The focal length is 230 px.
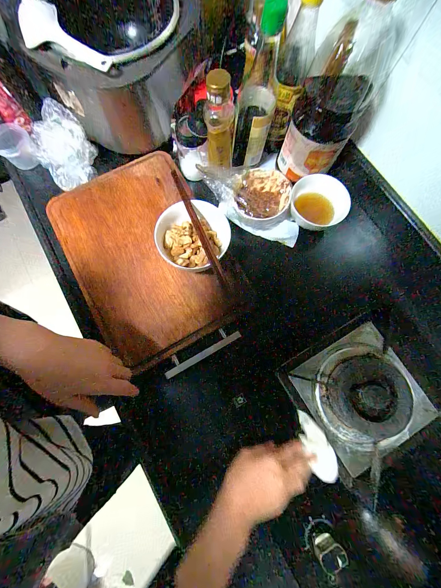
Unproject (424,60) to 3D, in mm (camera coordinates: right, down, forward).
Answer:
(302, -347, 365)

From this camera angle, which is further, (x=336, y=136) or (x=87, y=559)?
(x=87, y=559)

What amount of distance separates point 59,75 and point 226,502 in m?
0.703

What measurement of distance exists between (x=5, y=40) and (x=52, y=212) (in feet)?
0.874

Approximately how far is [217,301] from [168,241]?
138 mm

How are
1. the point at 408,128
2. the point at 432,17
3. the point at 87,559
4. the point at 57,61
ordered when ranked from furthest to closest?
the point at 87,559 > the point at 408,128 > the point at 57,61 > the point at 432,17

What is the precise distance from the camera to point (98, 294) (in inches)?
16.81

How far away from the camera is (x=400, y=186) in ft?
1.746

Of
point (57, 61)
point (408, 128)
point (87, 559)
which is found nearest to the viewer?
point (57, 61)

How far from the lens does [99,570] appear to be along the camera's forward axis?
0.977 m

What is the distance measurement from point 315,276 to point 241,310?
6.22 inches

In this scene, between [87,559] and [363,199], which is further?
[87,559]

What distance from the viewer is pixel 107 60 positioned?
1.187ft

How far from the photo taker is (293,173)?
19.25 inches

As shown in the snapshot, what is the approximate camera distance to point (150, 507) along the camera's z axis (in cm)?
115.8

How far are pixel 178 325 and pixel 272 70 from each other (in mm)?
433

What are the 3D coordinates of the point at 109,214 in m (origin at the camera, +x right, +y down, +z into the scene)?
(-0.223, -0.157, 0.463)

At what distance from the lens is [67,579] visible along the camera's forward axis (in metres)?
0.942

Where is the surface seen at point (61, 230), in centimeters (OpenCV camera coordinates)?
(-31.4, -12.5, 45.4)

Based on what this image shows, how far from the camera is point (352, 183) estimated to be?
0.452 meters

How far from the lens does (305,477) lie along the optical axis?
349 millimetres

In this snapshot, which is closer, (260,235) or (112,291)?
(112,291)

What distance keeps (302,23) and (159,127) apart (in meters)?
0.292
